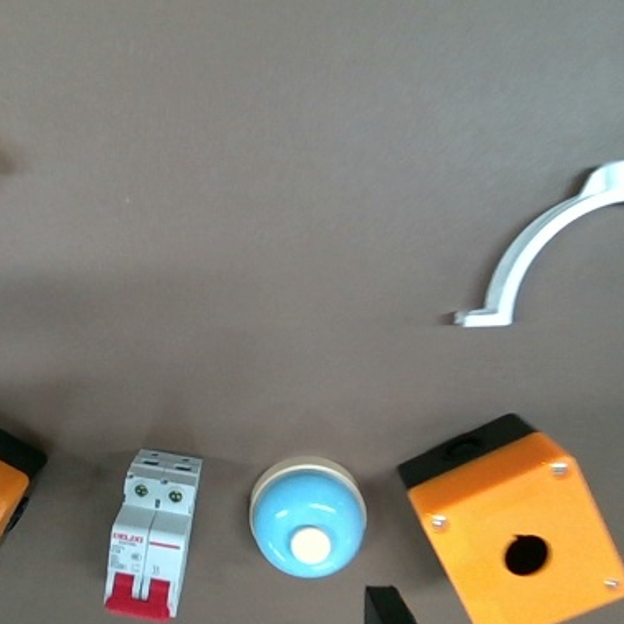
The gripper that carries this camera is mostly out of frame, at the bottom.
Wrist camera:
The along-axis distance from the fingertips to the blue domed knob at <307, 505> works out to 157 mm.
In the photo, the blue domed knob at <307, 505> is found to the right of the gripper.
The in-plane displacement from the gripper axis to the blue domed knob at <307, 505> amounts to 57 mm right and 29 mm down.
